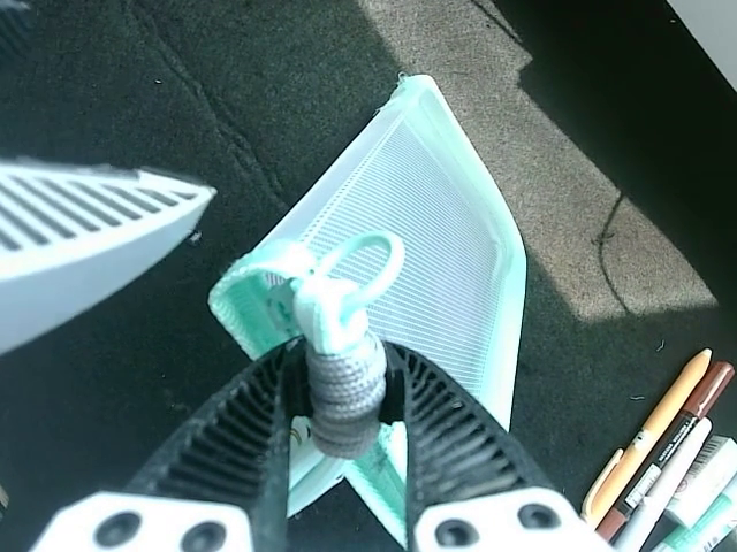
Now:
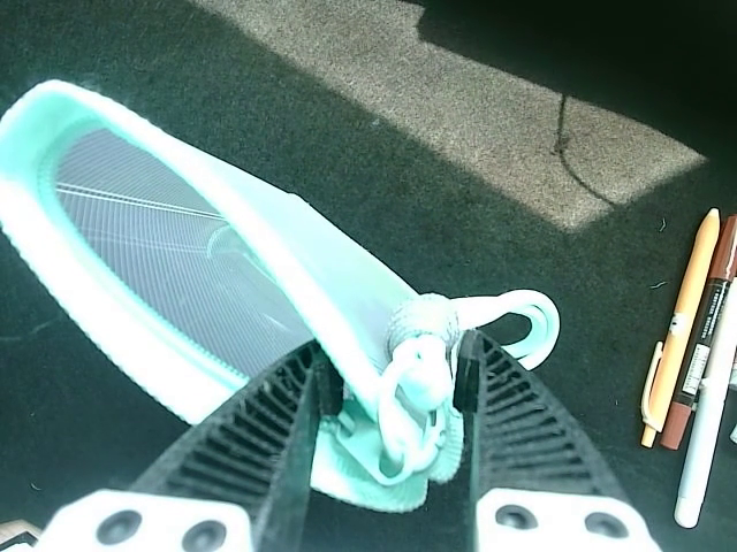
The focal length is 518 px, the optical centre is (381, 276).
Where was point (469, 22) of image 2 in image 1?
[567, 90]
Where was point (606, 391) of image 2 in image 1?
[558, 476]
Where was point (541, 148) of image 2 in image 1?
[585, 233]
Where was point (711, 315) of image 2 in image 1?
[673, 443]
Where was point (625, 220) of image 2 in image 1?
[632, 328]
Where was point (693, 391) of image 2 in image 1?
[633, 504]
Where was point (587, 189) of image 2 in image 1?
[610, 287]
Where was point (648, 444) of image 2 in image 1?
hidden
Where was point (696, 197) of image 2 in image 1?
[696, 332]
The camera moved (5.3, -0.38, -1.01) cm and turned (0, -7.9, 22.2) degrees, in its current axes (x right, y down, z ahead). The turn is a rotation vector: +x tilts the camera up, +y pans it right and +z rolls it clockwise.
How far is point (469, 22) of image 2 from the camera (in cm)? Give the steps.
In image 1: (567, 90)
Lens distortion: small
Without the rotation = (567, 90) rotated by (0, 7.9, -22.2) degrees = (559, 7)
Parallax in x = 559 - 469 = 90 px
Pixels from centre = 559 - 381 = 178 px
Depth = (focal length * move right - pixels from centre * move ahead) / parallax = (518 * 5.3 - 178 * (-1.01)) / 90 = (2745.4 - (-179.78)) / 90 = 2925.18 / 90 = 32.5 cm
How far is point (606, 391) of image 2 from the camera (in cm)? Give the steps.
In image 1: (558, 476)
Lens distortion: small
Without the rotation = (558, 476) rotated by (0, 7.9, -22.2) degrees = (709, 388)
Parallax in x = 709 - 606 = 103 px
Pixels from centre = 709 - 381 = 328 px
Depth = (focal length * move right - pixels from centre * move ahead) / parallax = (518 * 5.3 - 328 * (-1.01)) / 103 = (2745.4 - (-331.28)) / 103 = 3076.68 / 103 = 29.9 cm
